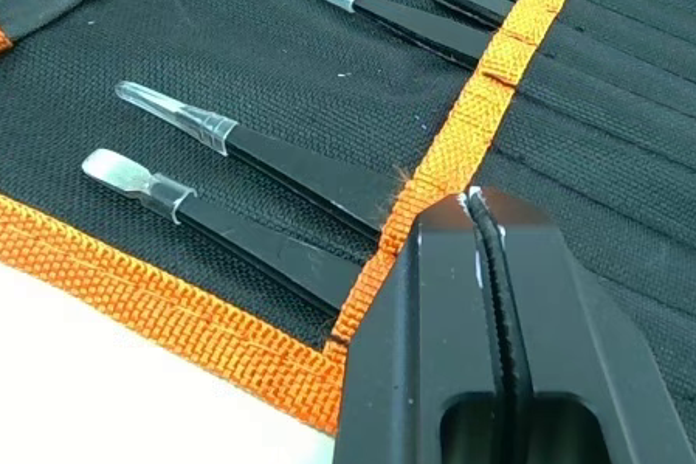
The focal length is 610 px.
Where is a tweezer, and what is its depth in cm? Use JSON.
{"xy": [309, 270], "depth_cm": 10.6}
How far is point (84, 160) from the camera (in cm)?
11.4
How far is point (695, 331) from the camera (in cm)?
10.3
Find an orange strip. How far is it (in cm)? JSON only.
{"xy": [458, 151], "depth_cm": 12.1}
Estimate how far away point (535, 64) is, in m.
0.138
